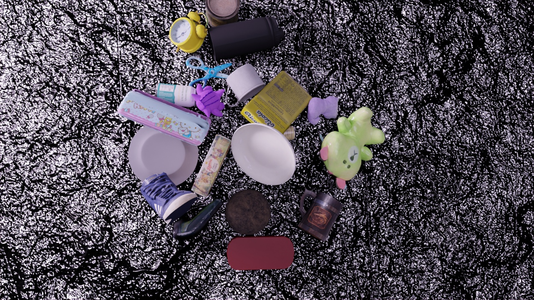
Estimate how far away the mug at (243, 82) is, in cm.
100.8
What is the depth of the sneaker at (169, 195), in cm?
89.3
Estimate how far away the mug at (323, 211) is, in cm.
101.6
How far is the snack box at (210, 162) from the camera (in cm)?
94.9
